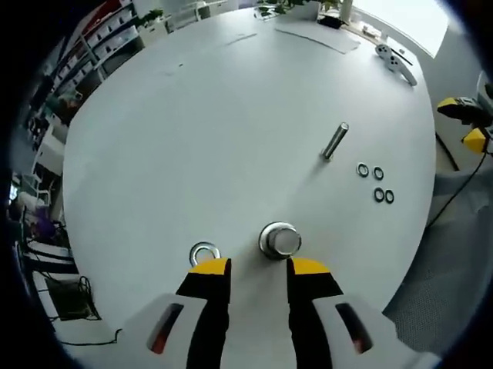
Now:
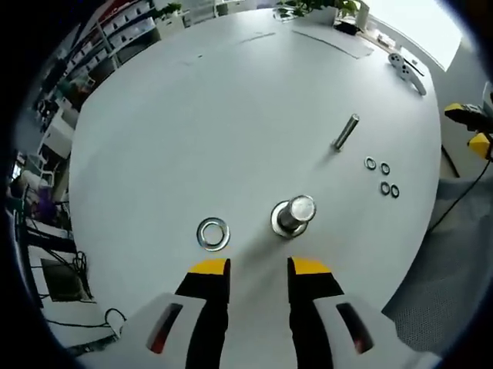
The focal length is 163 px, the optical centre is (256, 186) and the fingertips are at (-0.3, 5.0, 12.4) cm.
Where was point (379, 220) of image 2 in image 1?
[373, 228]
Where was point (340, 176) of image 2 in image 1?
[330, 187]
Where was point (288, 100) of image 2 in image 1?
[273, 107]
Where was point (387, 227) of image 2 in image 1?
[382, 233]
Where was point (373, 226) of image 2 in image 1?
[367, 235]
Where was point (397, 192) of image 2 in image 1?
[391, 197]
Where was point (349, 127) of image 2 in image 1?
[337, 137]
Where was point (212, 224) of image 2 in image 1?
[203, 249]
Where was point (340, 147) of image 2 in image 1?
[329, 156]
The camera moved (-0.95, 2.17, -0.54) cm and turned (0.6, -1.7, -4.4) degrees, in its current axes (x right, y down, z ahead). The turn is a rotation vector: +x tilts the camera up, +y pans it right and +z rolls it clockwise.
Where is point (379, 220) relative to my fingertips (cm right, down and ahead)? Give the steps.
Same point in image 1: (373, 228)
Lens distortion: too large to triangulate
Estimated depth ≈ 15.5 cm
Right of the camera ≈ 15.0 cm
Down from the camera ≈ 4.1 cm
From the fingertips = (right, down, depth) − fingertips = (15.0, 4.1, 15.5) − (-0.3, 5.0, 12.4) = (15.3, -0.9, 3.1) cm
Between the fingers? no
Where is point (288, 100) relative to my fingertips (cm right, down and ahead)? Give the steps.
Same point in image 1: (273, 107)
Lens distortion: too large to triangulate
Estimated depth ≈ 21.9 cm
Right of the camera ≈ 4.8 cm
Down from the camera ≈ -13.1 cm
From the fingertips = (right, down, depth) − fingertips = (4.8, -13.1, 21.9) − (-0.3, 5.0, 12.4) = (5.1, -18.1, 9.5) cm
Between the fingers? no
